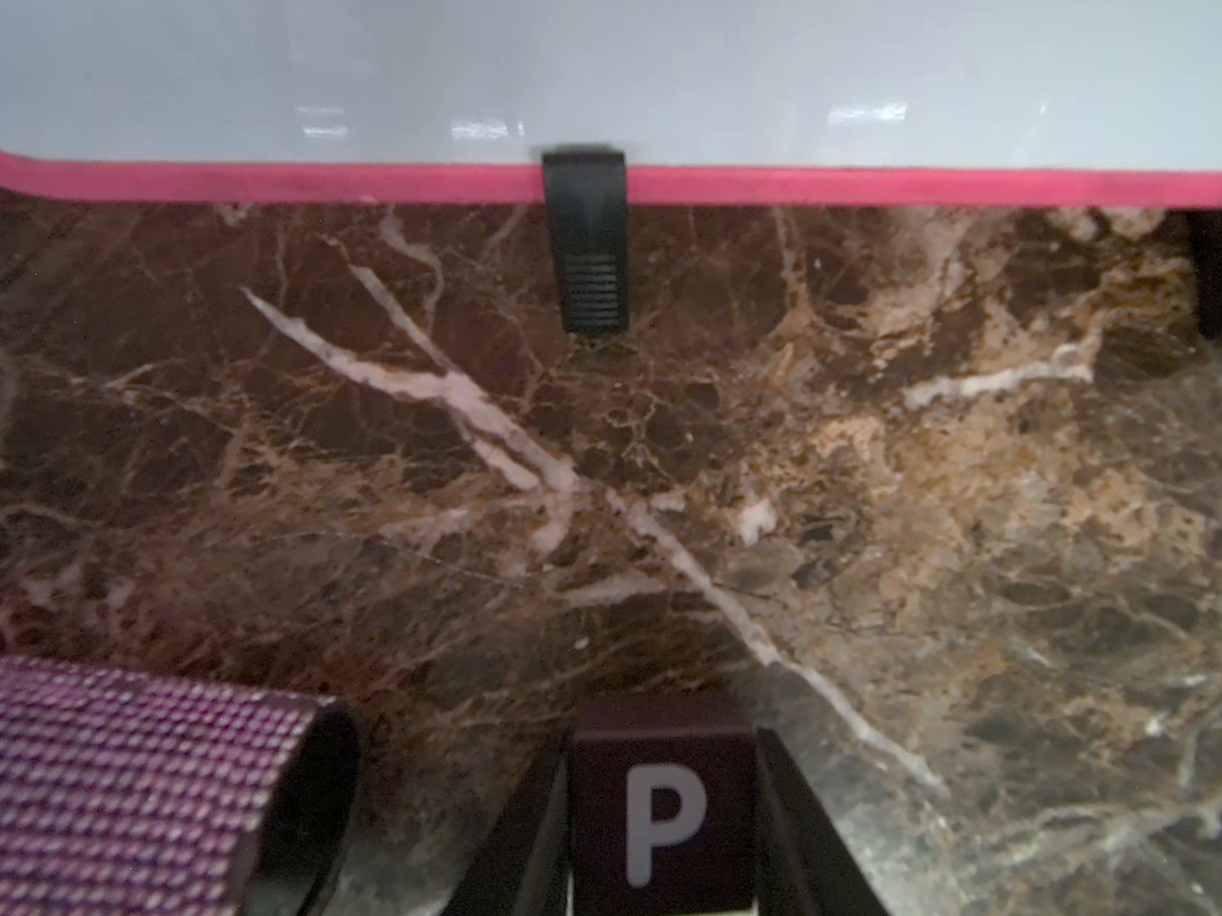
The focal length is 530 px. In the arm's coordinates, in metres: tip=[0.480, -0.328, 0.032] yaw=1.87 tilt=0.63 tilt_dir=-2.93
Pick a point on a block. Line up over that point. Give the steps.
Block: pixel (664, 753)
Going straight down, the gripper lands at: (658, 758)
Gap right in the image ≈ 0.000 m
Gap up in the image ≈ 0.005 m
Image right, in the arm's axes = (cos(yaw), sin(yaw)) = (cos(1.87), sin(1.87)) = (-0.295, 0.956)
Image up, in the arm's axes = (-sin(yaw), cos(yaw)) = (-0.956, -0.295)
Move = gap right × image right + gap up × image up = 0.000 × (-0.295, 0.956) + 0.005 × (-0.956, -0.295) = (-0.005, -0.001) m
Goal = tip + move = (0.480, -0.328) + (-0.005, -0.001) = (0.475, -0.329) m
Length of the move = √((-0.005)² + (-0.001)²) = 0.005 m
Lined up to begin with (within 0.02 m)? 0.005 < 0.02, so yes
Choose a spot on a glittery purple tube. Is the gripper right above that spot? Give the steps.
Glittery purple tube: pixel (133, 809)
Going straight down, the gripper lands at: (658, 758)
Gap right in the image ≈ -0.070 m
Gap up in the image ≈ 0.004 m
Image right, in the arm's axes = (cos(yaw), sin(yaw)) = (cos(1.87), sin(1.87)) = (-0.295, 0.956)
Image up, in the arm's axes = (-sin(yaw), cos(yaw)) = (-0.956, -0.295)
Move = gap right × image right + gap up × image up = -0.070 × (-0.295, 0.956) + 0.004 × (-0.956, -0.295) = (0.017, -0.068) m
Goal = tip + move = (0.480, -0.328) + (0.017, -0.068) = (0.497, -0.396) m
Length of the move = √(0.017² + (-0.068)²) = 0.070 m
Lined up (within 0.02 m)? 0.070 ≥ 0.02, so no
